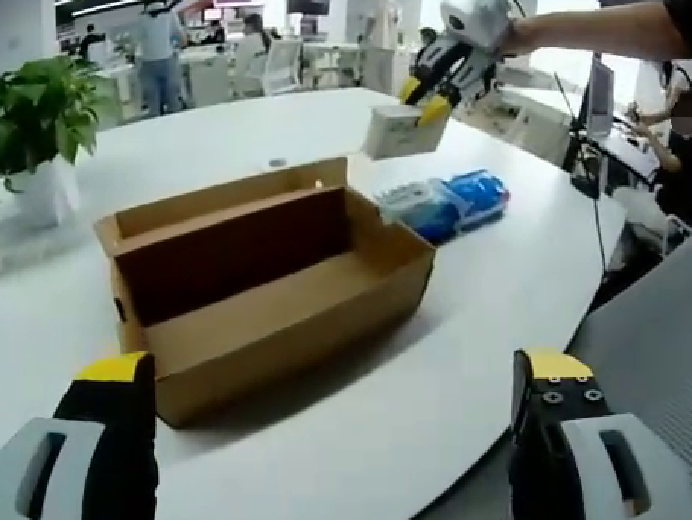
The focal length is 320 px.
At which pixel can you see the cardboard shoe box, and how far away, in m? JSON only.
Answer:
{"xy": [262, 283], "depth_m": 0.379}

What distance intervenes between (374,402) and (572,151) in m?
1.10

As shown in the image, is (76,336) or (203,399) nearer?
(203,399)

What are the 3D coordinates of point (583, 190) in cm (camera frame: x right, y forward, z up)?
(62.0, 65.8, 15.4)

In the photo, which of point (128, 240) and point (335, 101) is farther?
point (335, 101)

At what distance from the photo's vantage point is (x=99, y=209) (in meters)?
0.46

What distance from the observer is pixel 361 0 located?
5.15m

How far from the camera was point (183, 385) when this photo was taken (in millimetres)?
200

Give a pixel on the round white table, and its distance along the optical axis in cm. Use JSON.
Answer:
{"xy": [467, 382], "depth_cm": 29.7}

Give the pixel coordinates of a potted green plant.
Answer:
(26, 139)

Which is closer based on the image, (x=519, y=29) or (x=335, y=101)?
(x=519, y=29)

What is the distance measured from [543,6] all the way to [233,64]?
15.289 feet

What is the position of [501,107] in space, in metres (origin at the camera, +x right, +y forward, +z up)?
(2.255, 3.837, 2.088)

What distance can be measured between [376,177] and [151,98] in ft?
8.49

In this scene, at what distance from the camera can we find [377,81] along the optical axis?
11.000 feet

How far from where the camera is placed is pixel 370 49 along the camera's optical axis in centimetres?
314.0

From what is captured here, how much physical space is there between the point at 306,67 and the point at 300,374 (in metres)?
4.46

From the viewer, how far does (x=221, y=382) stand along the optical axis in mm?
225

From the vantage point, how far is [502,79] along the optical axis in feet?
13.32

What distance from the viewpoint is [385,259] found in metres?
0.38
